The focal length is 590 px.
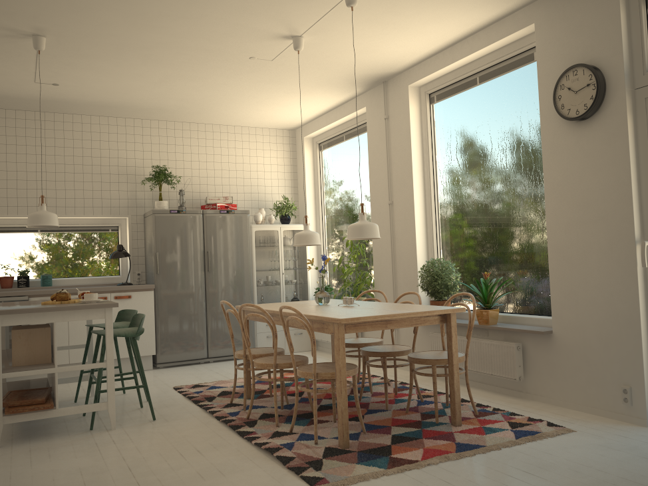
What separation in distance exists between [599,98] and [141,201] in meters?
5.06

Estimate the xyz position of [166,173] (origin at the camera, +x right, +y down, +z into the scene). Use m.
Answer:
(-1.90, -0.84, 7.11)

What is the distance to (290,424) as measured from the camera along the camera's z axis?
3.92 metres

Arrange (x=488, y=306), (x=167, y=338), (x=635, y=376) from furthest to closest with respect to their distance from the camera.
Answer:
(x=167, y=338) → (x=488, y=306) → (x=635, y=376)

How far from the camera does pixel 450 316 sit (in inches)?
148

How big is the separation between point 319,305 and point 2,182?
4024 millimetres

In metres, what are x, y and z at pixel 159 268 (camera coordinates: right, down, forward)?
(-1.82, 0.28, 6.50)

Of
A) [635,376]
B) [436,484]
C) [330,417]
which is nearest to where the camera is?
[436,484]

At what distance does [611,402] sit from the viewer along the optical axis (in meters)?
3.80

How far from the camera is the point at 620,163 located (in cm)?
371

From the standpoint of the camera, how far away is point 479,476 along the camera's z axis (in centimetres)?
289

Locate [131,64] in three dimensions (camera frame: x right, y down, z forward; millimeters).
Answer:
(-1692, -1572, 5158)

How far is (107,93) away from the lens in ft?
19.6

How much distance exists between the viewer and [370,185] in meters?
6.31

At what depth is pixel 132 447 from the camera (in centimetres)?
360

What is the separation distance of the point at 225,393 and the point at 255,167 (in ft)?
11.4

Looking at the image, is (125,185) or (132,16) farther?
(125,185)

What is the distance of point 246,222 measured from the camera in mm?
7001

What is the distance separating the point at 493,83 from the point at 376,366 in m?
2.52

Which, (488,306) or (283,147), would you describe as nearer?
(488,306)

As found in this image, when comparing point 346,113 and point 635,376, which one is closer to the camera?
point 635,376

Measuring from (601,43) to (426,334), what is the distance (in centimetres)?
285

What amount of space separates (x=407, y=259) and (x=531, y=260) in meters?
1.40
